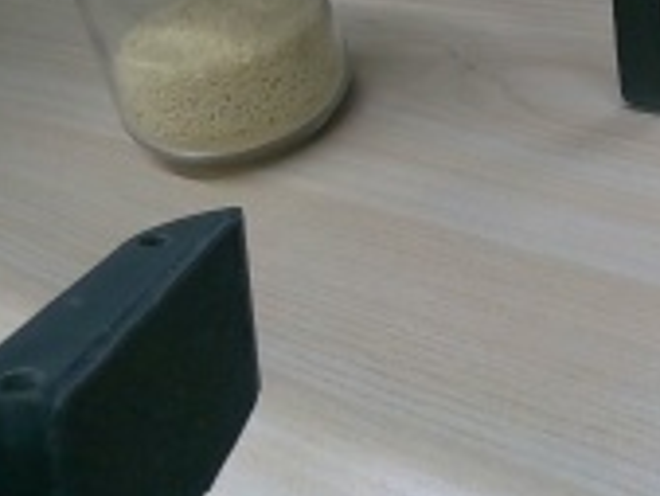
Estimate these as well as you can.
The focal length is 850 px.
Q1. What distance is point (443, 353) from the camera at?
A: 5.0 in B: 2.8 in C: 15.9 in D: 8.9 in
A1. A

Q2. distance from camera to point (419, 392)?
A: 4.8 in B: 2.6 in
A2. A

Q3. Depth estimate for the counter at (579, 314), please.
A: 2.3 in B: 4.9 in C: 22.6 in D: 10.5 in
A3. B

